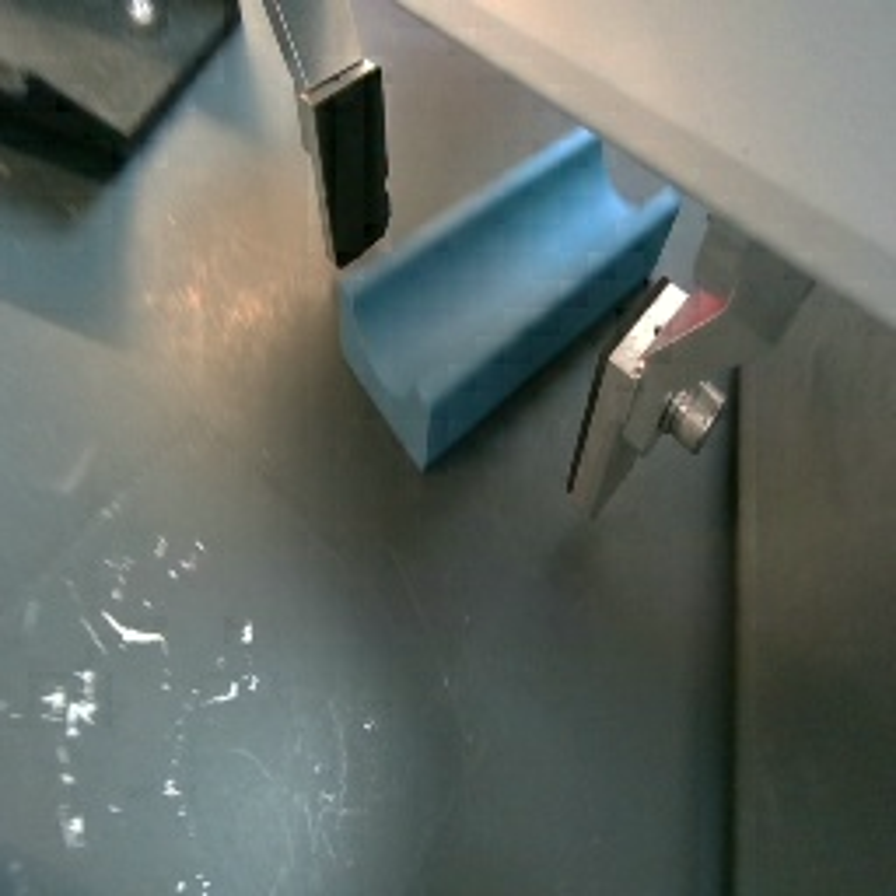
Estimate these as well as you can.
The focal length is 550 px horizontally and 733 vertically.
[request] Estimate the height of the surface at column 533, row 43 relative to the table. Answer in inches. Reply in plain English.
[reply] Relative to the table, the height of the surface at column 533, row 43 is 3.4 in.
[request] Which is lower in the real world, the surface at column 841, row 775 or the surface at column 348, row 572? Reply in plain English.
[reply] Of the surface at column 841, row 775 and the surface at column 348, row 572, the surface at column 348, row 572 is lower.
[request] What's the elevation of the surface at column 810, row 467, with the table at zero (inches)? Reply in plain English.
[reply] Measured up from the table, the surface at column 810, row 467 is at 0.8 in.
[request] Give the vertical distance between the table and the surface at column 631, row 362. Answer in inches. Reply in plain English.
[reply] Relative to the table, the height of the surface at column 631, row 362 is 1.7 in.
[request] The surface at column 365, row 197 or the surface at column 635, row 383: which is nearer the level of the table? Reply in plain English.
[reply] The one that's lower is the surface at column 365, row 197.
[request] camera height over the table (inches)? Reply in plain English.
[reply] The camera is 4.9 in above the table.
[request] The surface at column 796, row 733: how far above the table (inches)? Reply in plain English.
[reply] The surface at column 796, row 733 is 0.6 in above the table.
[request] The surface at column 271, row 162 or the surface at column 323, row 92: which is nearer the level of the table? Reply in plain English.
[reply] Of the surface at column 271, row 162 and the surface at column 323, row 92, the surface at column 271, row 162 is lower.
